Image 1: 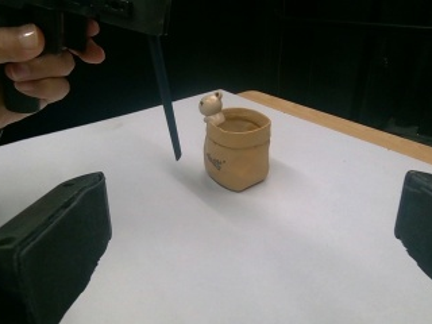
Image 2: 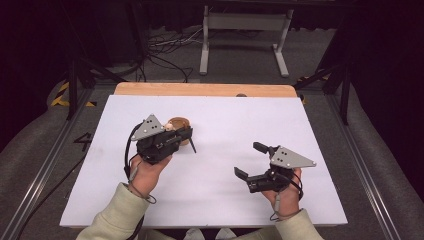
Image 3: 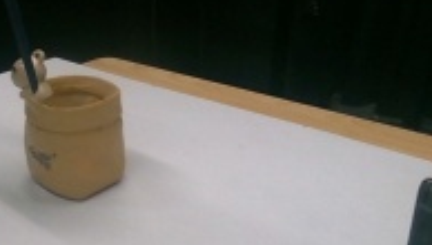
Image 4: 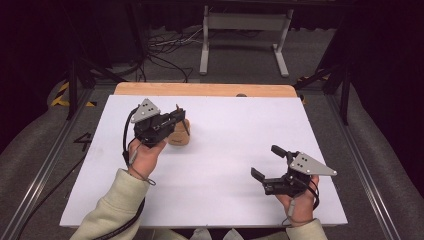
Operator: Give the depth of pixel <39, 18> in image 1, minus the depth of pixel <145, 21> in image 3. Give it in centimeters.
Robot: -144.9
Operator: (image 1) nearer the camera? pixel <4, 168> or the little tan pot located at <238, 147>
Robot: little tan pot located at <238, 147>
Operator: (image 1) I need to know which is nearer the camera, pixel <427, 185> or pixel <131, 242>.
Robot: pixel <427, 185>
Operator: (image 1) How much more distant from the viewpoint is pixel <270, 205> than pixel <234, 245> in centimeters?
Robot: 4.9
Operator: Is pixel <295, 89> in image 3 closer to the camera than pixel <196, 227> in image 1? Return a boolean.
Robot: False
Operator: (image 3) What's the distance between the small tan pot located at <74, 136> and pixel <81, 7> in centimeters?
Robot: 110.9
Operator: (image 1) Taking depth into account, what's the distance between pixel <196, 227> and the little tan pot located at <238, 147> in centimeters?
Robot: 9.5
